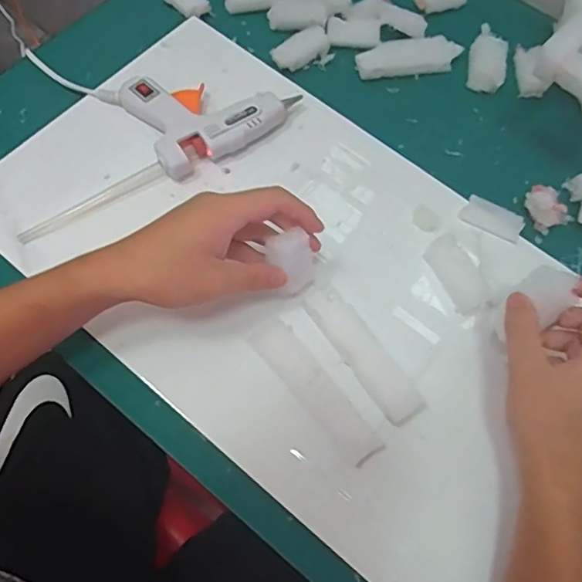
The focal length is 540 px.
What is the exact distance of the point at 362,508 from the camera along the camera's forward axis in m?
0.375

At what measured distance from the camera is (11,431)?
55.2 centimetres

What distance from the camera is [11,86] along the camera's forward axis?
0.508m

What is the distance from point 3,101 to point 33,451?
34.3 cm

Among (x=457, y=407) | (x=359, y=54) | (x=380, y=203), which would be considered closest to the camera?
(x=457, y=407)

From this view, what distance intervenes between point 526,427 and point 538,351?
4.8 cm

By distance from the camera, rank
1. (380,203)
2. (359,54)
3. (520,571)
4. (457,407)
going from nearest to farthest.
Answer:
(520,571)
(457,407)
(380,203)
(359,54)

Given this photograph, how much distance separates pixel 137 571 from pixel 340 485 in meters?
0.309

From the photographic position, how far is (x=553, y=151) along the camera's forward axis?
1.693ft

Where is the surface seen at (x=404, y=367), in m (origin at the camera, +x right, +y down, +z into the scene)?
(0.088, 0.059, 0.416)

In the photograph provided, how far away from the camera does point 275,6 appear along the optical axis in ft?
1.816

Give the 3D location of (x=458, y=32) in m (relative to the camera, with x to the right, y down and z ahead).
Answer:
(0.177, -0.273, 0.567)

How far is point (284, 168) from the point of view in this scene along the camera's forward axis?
0.483 metres

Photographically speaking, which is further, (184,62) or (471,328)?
(184,62)

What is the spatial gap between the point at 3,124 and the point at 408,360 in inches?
16.84

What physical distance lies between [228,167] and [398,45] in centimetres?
22.6

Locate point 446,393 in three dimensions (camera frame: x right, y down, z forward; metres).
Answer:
(0.118, 0.078, 0.409)

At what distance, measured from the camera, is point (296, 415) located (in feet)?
1.283

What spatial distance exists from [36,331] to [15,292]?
28mm

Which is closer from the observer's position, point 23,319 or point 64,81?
point 23,319

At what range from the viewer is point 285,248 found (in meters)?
0.379

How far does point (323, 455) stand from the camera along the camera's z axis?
38.0 centimetres

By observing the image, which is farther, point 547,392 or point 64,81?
point 64,81
